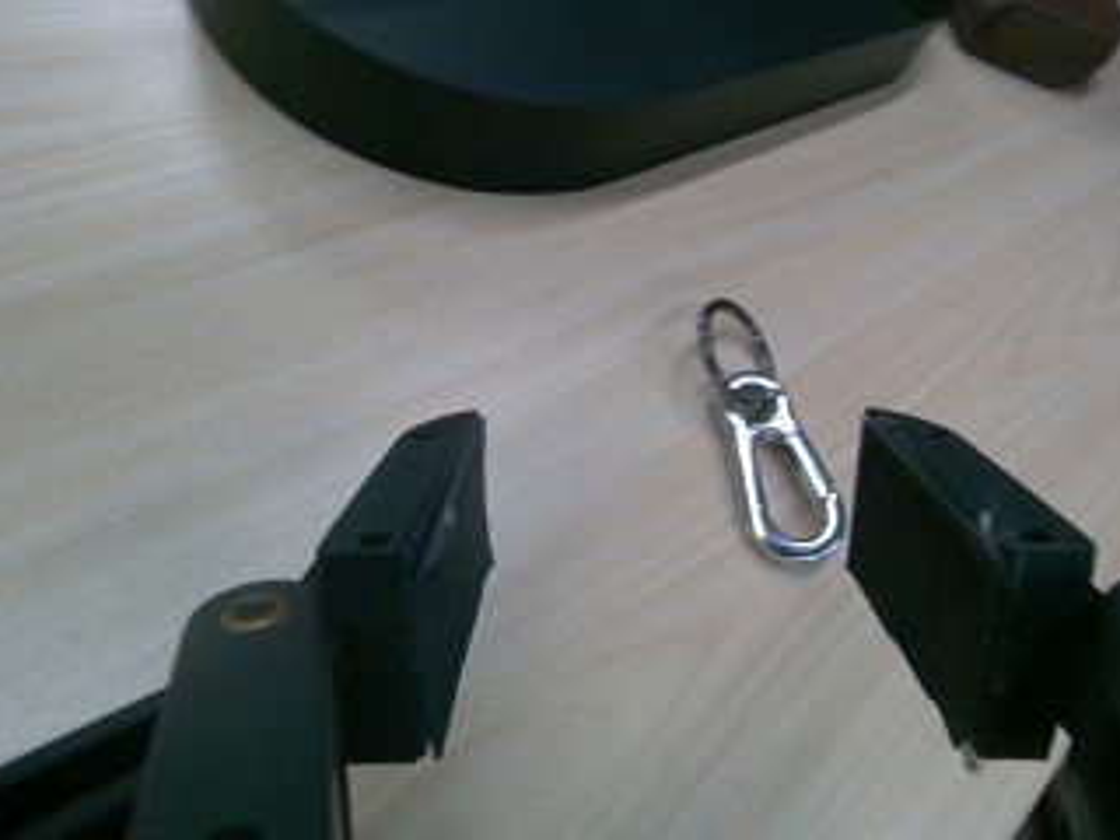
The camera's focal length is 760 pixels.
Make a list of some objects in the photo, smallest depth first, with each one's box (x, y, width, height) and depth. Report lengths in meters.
- black tray: [192, 0, 753, 192], 0.170 m
- silver carabiner keychain: [696, 298, 151, 269], 0.186 m

